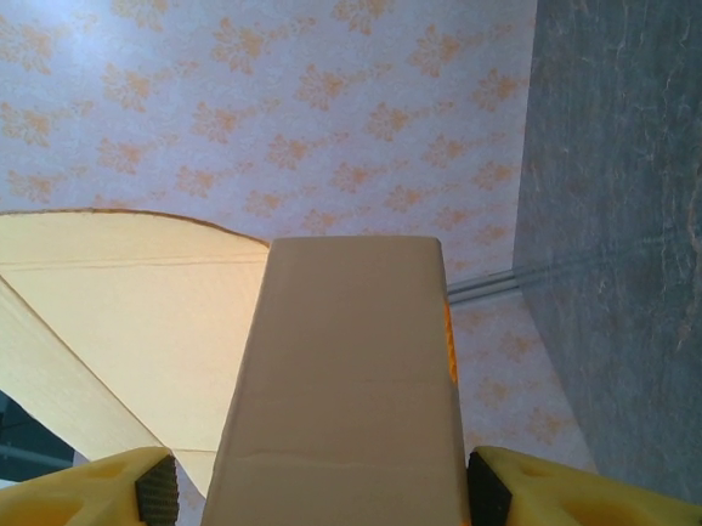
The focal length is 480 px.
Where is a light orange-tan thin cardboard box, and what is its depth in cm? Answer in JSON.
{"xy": [339, 480], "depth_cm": 7.6}
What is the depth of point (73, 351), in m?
0.180
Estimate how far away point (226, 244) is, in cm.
12.4
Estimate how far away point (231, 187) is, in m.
0.616
